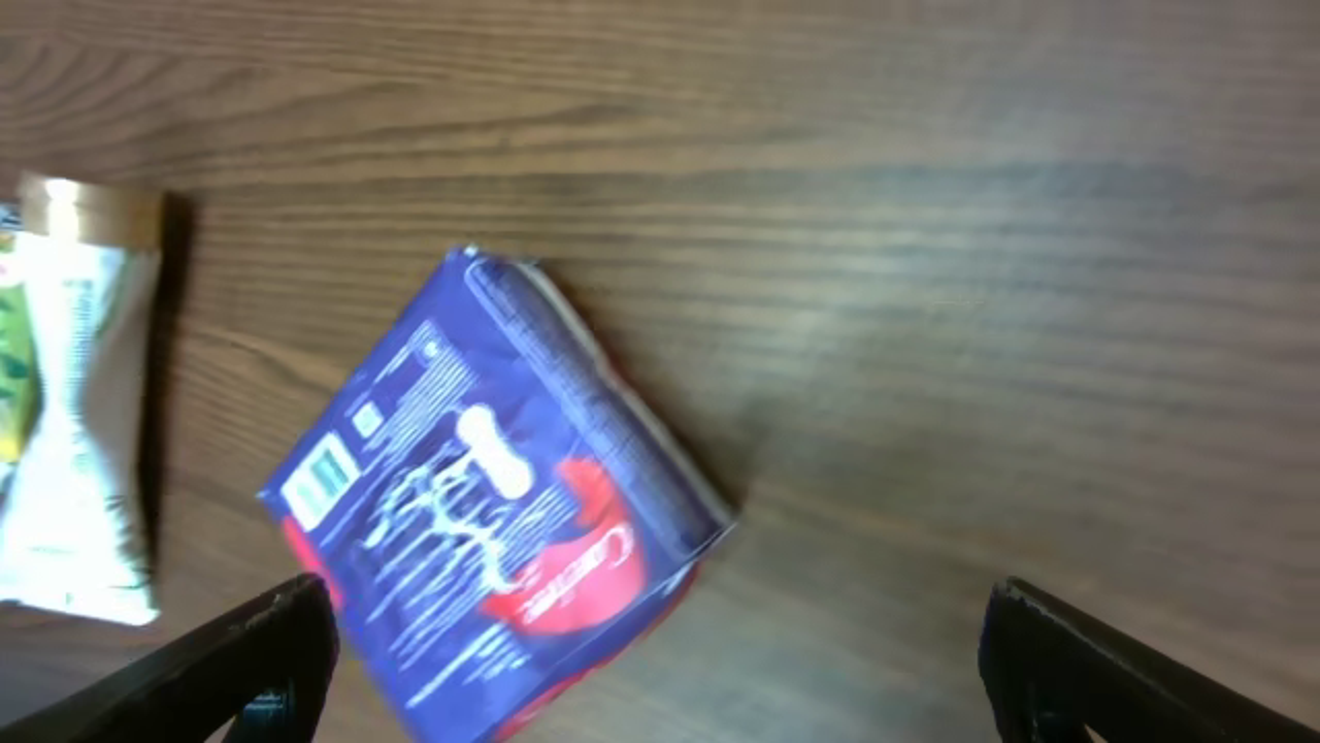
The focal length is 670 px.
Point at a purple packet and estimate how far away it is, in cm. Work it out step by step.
Pixel: (491, 502)
Opposite edges: (366, 360), (604, 663)
Size in the image = √((604 - 366)² + (663 - 360)²) = 385 px
Real size ≈ 11.8 cm
Depth = focal length · real size / size in the image = 670 · 11.8 / 385 = 20.5 cm
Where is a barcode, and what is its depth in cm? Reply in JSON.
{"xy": [318, 483], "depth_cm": 22.1}
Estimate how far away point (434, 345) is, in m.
0.204
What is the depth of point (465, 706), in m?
0.199
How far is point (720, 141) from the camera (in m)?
0.229
